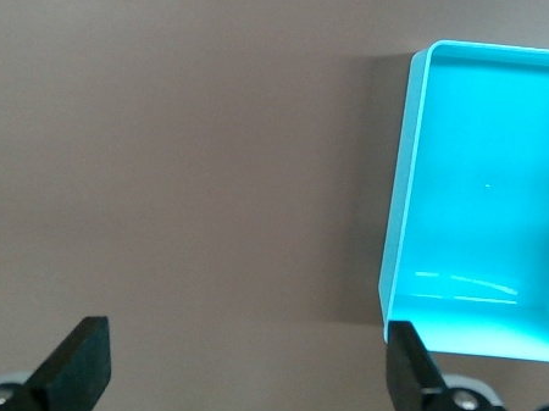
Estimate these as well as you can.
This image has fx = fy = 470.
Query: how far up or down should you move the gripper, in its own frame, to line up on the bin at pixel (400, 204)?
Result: 0.031 metres down
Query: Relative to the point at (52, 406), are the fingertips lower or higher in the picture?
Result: higher
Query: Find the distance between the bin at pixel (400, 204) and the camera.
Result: approx. 0.505 metres
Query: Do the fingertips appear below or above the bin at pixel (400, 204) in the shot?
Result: below
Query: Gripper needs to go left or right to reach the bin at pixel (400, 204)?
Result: right
